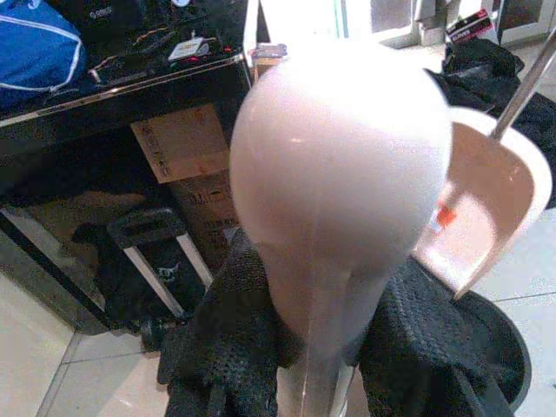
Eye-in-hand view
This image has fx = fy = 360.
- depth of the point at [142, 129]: 68.6 cm.
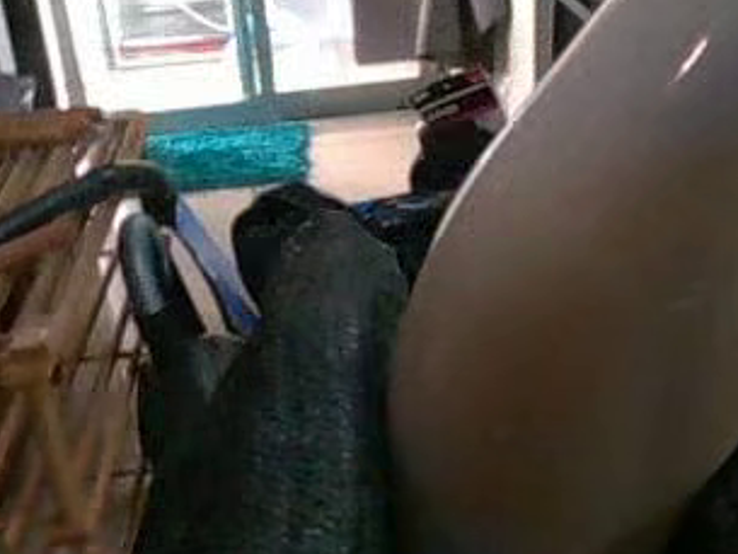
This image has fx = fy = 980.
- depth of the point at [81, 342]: 92.1 cm.
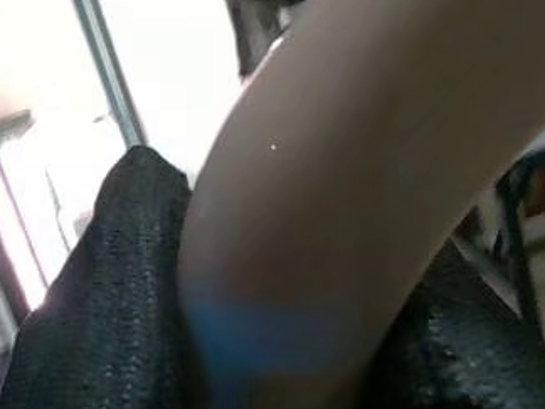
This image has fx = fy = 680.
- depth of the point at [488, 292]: 7.0 cm.
